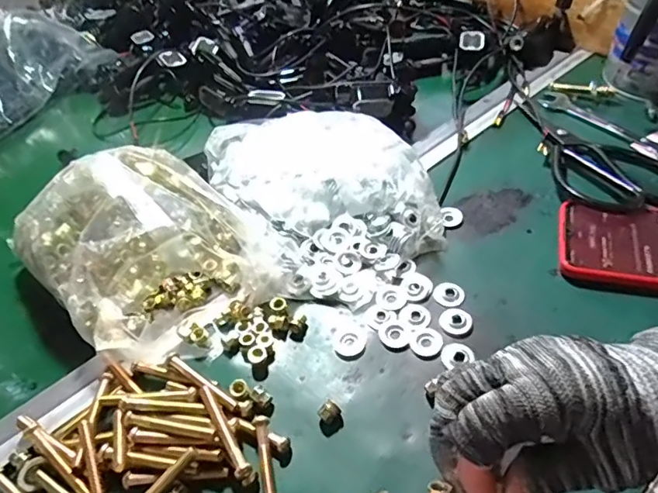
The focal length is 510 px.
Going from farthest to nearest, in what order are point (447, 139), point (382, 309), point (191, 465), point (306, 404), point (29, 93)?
point (29, 93)
point (447, 139)
point (382, 309)
point (306, 404)
point (191, 465)

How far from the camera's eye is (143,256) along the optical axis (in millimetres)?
414

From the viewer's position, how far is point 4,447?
13.56 inches

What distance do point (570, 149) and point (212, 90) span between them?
0.396 m

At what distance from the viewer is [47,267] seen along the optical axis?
0.387 meters

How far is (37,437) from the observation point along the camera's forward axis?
319 millimetres

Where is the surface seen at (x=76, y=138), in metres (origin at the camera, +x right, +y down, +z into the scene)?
(-0.352, -0.151, 0.713)

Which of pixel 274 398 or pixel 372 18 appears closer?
pixel 274 398

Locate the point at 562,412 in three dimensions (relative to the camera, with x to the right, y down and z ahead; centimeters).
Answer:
(8.8, 6.3, 19.3)

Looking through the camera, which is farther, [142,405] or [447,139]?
[447,139]

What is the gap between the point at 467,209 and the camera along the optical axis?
1.448ft

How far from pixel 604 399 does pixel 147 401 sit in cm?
25.9

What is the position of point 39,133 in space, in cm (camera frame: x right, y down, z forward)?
(-37.7, -14.7, 66.6)

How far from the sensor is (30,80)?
0.653 m

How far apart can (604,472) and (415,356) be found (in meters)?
0.158

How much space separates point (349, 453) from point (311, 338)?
0.086 meters

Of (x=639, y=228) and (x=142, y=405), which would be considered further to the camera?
(x=639, y=228)

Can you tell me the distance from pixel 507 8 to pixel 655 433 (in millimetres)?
599

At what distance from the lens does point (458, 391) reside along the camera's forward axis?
21.6 cm

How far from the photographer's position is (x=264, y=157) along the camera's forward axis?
0.459 m

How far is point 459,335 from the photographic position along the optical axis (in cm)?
35.5

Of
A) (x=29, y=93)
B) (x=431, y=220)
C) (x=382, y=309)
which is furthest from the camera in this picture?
(x=29, y=93)

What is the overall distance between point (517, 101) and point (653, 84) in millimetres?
126
